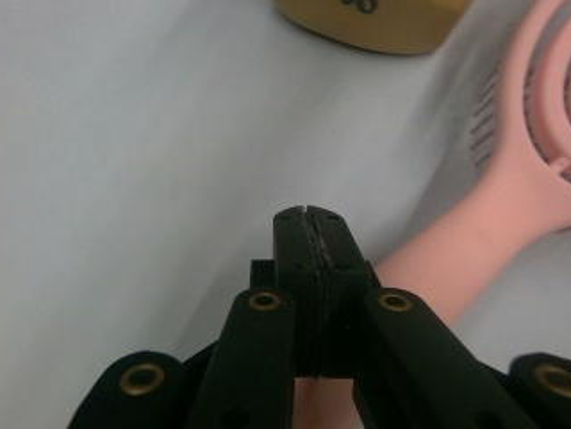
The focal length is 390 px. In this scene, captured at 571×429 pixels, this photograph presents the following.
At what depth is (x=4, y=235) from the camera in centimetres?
15.5

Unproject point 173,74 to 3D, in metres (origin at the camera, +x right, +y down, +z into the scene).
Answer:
(-0.047, -0.059, 0.162)

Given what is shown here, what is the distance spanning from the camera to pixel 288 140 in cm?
14.7

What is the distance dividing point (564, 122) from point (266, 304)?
0.093 meters

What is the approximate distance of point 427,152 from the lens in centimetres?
13.7

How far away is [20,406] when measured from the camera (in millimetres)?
136

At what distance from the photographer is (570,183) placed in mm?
104

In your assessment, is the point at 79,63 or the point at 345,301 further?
the point at 79,63

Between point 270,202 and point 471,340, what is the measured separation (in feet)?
0.259

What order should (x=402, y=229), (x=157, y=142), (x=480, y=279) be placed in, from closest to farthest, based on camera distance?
(x=480, y=279) → (x=402, y=229) → (x=157, y=142)

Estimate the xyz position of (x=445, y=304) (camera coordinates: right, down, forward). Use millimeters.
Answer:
(40, 22, 98)

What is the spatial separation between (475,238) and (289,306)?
0.206ft

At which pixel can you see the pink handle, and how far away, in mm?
[446,260], 106 mm

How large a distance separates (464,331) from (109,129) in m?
0.153

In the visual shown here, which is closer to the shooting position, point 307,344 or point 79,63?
point 307,344

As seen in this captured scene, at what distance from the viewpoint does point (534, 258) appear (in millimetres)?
124

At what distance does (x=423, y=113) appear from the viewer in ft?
0.463

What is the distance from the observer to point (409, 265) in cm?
10.6
